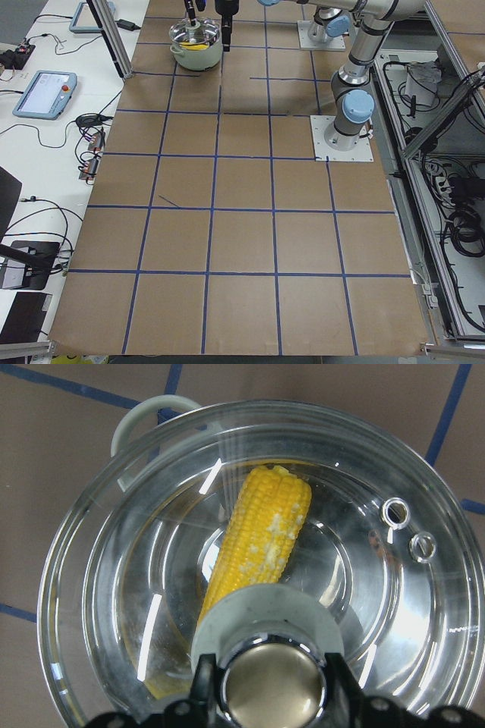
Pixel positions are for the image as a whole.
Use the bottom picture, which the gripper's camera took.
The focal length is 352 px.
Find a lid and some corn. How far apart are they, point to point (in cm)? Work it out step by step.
Lid: at (424, 614), depth ≈ 21.9 cm
Corn: at (260, 538), depth ≈ 24.0 cm
Difference in the image plane ≈ 11.1 cm
Depth difference = 24.0 - 21.9 = 2.1 cm
Distance = √(difference in the image plane² + depth difference²) = √(11.1² + 2.1²) = 11.3 cm
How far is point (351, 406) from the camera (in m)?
0.310
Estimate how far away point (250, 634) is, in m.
0.140
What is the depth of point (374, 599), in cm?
26.7
